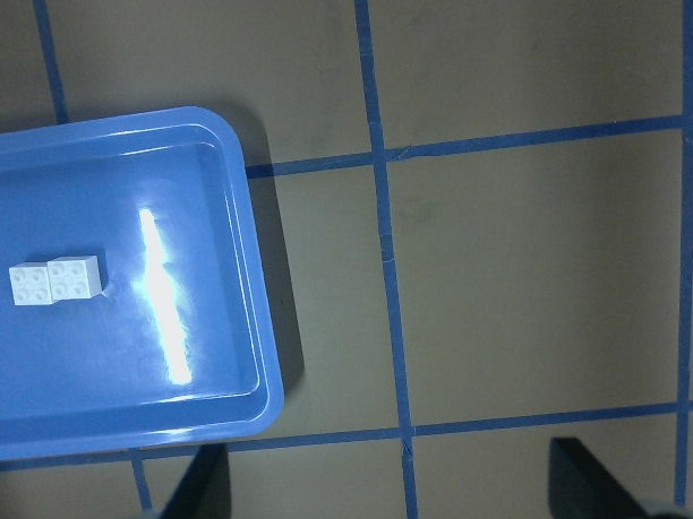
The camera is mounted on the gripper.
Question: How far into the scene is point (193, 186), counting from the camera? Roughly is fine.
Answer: 42 cm.

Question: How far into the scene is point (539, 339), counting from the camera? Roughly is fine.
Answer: 44 cm.

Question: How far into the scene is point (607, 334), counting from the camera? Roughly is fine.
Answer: 44 cm.

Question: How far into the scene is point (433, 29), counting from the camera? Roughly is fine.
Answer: 39 cm.

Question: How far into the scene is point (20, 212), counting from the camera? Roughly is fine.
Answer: 43 cm.

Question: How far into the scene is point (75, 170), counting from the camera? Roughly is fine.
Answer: 42 cm.

